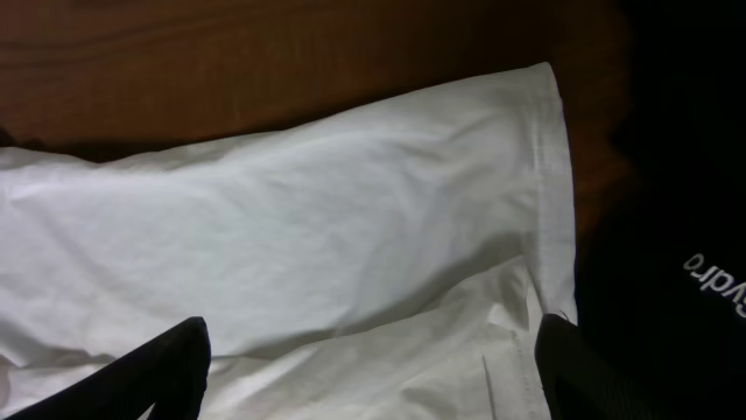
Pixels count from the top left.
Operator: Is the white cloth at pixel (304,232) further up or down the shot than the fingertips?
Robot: up
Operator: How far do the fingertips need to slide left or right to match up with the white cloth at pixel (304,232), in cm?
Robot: 4 cm left
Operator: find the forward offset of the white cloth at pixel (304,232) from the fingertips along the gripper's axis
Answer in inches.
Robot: 6 in
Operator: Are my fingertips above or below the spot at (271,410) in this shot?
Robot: above
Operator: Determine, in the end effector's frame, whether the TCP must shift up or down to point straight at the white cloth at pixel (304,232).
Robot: down
